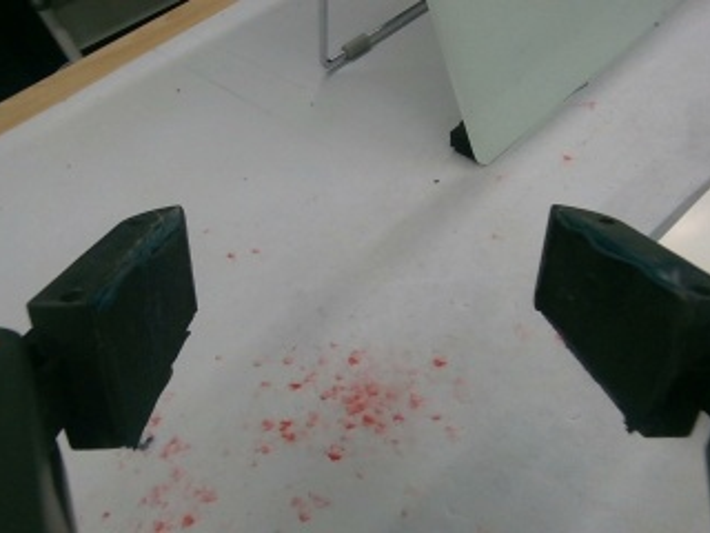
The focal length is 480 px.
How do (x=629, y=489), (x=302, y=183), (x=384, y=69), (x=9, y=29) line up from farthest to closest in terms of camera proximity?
(x=9, y=29) > (x=384, y=69) > (x=302, y=183) > (x=629, y=489)

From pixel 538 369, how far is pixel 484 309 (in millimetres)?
30

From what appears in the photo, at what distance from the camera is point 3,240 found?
0.828 feet

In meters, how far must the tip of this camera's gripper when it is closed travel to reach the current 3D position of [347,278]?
0.10

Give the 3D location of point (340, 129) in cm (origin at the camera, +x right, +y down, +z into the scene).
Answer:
(-0.8, -7.7, 27.2)

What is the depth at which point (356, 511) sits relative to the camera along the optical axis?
0.15m

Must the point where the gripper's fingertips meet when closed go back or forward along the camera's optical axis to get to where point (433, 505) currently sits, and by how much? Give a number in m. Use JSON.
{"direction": "forward", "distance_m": 0.043}

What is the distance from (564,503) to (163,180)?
0.787ft

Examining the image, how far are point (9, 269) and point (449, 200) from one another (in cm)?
22.3

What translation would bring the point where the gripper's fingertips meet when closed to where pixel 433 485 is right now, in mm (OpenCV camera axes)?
(23, 74, 46)

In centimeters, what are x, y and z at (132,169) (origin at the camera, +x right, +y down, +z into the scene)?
(-12.9, -5.6, 27.5)

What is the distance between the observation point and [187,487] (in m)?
0.16

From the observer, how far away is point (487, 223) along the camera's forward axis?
21.8cm

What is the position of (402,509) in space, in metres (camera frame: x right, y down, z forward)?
(0.015, 0.076, 0.150)

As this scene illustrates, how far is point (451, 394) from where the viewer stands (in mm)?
172

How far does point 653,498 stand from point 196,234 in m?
0.21

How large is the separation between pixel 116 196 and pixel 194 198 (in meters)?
0.05

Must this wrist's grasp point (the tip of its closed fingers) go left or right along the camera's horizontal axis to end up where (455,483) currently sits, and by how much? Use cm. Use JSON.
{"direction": "right", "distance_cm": 3.0}

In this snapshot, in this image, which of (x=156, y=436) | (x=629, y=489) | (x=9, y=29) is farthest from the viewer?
(x=9, y=29)

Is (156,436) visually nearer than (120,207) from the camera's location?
Yes

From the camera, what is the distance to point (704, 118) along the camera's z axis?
0.24 m

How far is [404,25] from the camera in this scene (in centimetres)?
32.9

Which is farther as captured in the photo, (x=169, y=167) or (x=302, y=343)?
(x=169, y=167)

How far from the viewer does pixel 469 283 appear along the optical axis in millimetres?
200

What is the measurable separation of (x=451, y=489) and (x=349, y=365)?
56 mm

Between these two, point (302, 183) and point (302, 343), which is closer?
point (302, 343)

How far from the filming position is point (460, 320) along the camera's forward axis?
7.46 inches
